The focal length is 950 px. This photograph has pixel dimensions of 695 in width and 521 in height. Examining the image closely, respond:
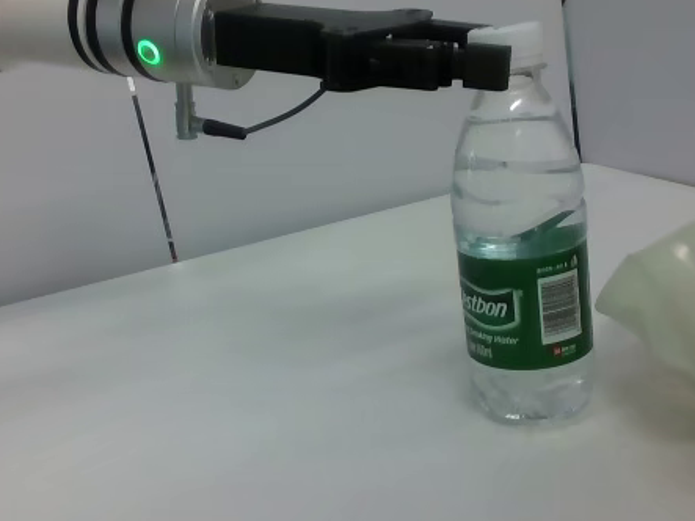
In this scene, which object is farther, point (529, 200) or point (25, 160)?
point (25, 160)

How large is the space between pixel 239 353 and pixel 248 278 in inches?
6.40

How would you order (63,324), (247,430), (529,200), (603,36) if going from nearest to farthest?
(529,200), (247,430), (63,324), (603,36)

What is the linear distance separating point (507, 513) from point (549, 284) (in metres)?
0.098

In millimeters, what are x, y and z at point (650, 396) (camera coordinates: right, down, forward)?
(145, 65, 456)

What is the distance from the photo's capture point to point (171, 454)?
0.484 m

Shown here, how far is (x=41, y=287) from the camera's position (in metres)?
0.828

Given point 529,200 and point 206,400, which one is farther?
point 206,400

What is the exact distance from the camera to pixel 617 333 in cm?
53.1

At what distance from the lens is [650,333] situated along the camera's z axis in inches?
16.23

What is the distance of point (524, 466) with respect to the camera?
0.414 metres

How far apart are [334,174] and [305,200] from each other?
3.6 centimetres

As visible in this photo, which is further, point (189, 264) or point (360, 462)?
point (189, 264)

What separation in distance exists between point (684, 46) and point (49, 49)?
1.609ft

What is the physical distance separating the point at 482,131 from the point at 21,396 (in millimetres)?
353

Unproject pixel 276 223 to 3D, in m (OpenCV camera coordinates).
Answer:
(-0.065, -0.034, 0.877)

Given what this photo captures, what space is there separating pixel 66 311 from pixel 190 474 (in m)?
0.335

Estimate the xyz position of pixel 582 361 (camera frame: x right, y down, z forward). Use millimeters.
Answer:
(106, 46, 427)

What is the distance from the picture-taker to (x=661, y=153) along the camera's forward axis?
0.804 metres

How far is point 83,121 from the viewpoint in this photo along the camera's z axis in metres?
0.806

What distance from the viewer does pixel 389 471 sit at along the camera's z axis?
0.429 m

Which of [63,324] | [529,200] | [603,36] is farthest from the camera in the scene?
[603,36]

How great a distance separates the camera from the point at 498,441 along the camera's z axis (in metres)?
0.438
